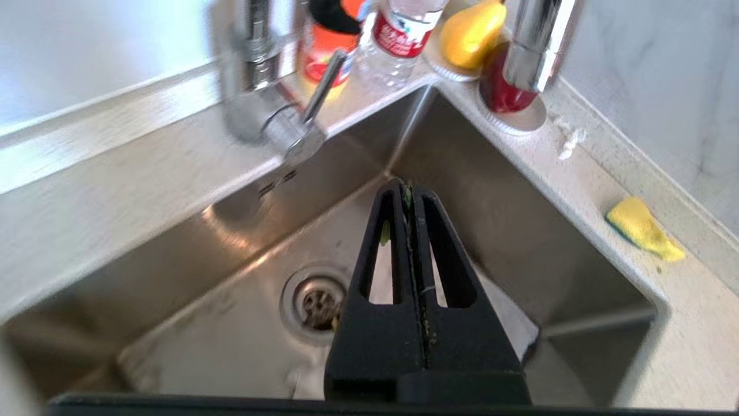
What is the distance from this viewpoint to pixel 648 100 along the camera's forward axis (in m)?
0.44

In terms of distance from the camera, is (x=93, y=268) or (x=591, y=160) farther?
(x=591, y=160)

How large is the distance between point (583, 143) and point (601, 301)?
8.46 inches

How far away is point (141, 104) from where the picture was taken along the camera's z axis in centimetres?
31.3

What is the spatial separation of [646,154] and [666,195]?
0.186 feet

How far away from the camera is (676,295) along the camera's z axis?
438 millimetres

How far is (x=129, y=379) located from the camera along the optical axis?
0.48m

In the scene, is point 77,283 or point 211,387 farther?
point 211,387

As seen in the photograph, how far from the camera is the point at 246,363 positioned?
1.686 feet

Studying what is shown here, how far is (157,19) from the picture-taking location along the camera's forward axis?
0.28 m

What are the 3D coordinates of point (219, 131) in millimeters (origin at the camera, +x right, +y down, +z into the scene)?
(-147, -75, 362)

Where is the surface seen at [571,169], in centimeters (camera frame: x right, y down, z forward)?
(26.3, -5.1, 48.4)

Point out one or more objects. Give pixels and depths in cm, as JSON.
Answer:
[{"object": "yellow sponge", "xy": [643, 228], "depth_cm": 44.7}]

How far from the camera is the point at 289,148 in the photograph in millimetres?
304

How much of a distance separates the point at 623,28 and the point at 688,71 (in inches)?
3.25

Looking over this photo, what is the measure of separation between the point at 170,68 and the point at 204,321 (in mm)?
358

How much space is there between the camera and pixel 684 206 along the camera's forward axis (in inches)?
18.16
